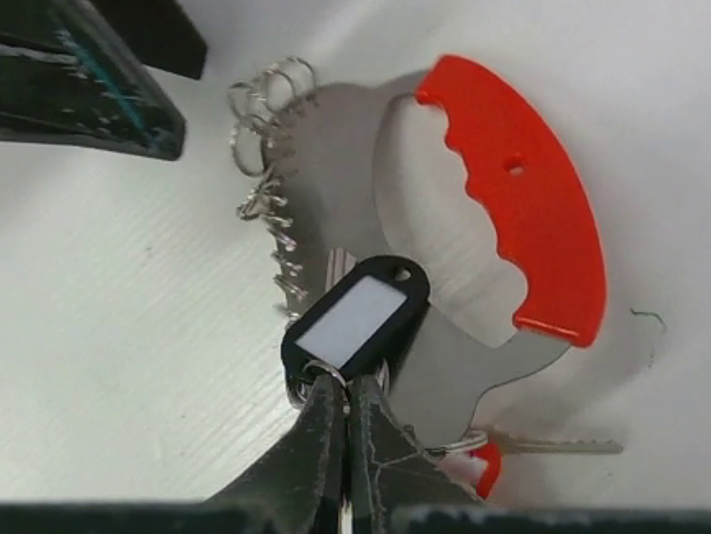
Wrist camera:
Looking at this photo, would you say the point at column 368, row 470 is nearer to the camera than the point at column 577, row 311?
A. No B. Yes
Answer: B
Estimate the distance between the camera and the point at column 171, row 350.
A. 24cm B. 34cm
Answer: A
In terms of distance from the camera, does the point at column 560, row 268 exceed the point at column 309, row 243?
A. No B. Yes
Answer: A
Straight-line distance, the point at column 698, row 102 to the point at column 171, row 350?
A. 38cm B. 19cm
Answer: B
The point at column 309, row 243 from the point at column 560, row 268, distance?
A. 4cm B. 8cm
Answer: B
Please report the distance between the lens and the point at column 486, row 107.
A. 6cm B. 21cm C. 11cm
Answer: B
